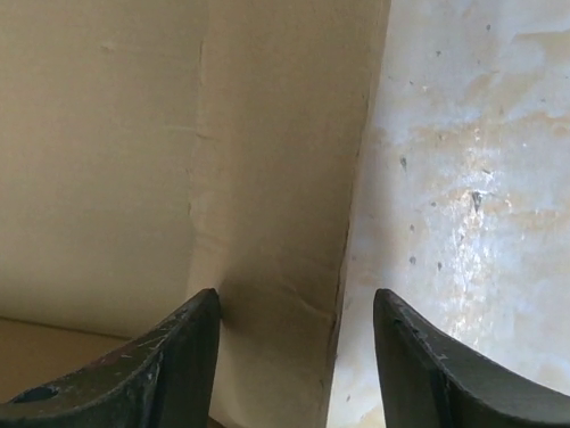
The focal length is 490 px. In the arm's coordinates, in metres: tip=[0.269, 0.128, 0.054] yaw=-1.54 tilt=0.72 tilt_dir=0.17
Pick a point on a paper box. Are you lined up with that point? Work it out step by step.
Paper box: pixel (99, 108)
Going straight down, the gripper lands at: (299, 293)
Gap right in the picture ≈ -0.081 m
Gap up in the picture ≈ 0.061 m
Picture right, in the arm's axes = (cos(yaw), sin(yaw)) = (cos(-1.54), sin(-1.54)) = (0.031, -1.000)
Picture up, in the arm's axes = (-sin(yaw), cos(yaw)) = (1.000, 0.031)
Move = gap right * picture right + gap up * picture up = -0.081 * (0.031, -1.000) + 0.061 * (1.000, 0.031) = (0.058, 0.083) m
Goal = tip + move = (0.269, 0.128) + (0.058, 0.083) = (0.327, 0.211) m
Distance to move = sqrt(0.058^2 + 0.083^2) = 0.101 m
Lined up (within 0.02 m)? 0.101 >= 0.02, so no
